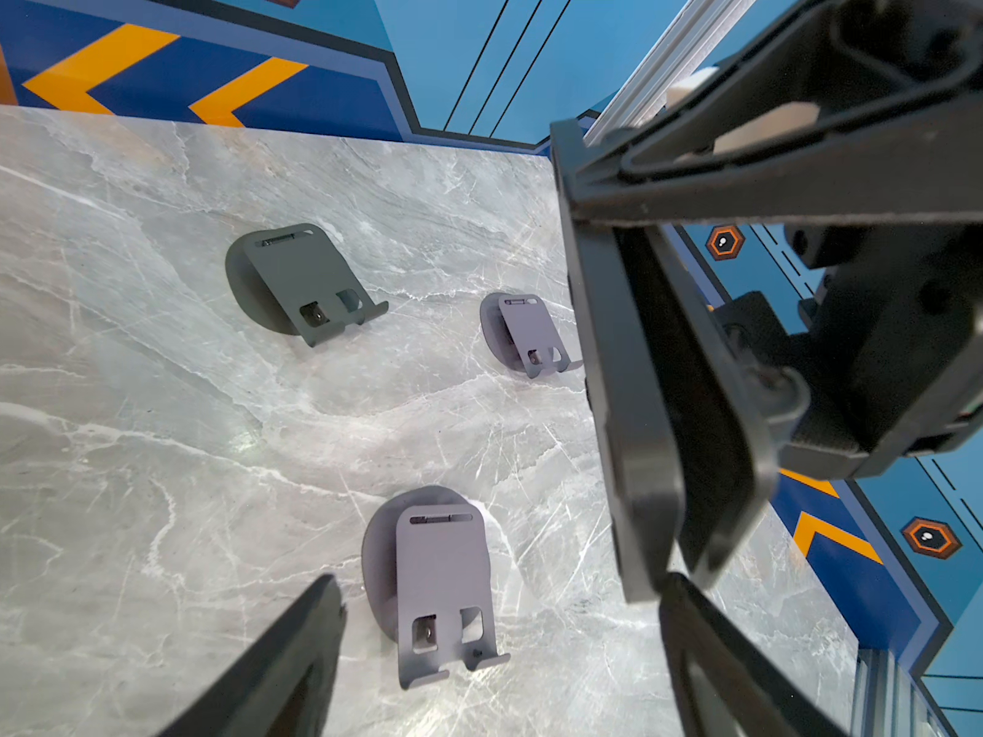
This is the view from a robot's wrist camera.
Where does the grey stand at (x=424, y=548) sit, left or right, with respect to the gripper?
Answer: Left.
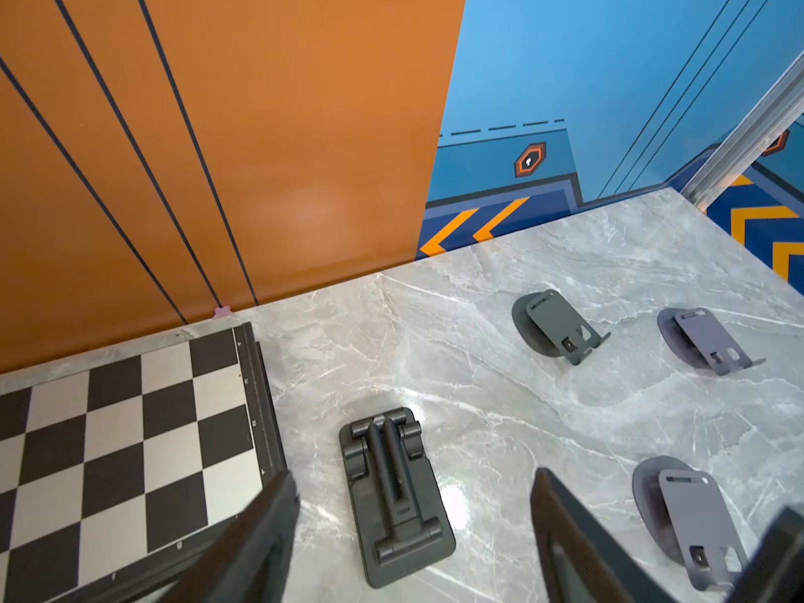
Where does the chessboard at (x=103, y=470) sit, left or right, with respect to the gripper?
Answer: Left.
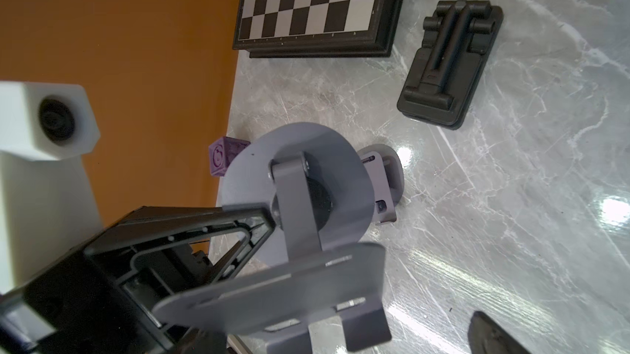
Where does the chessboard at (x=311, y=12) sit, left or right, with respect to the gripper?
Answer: Left.
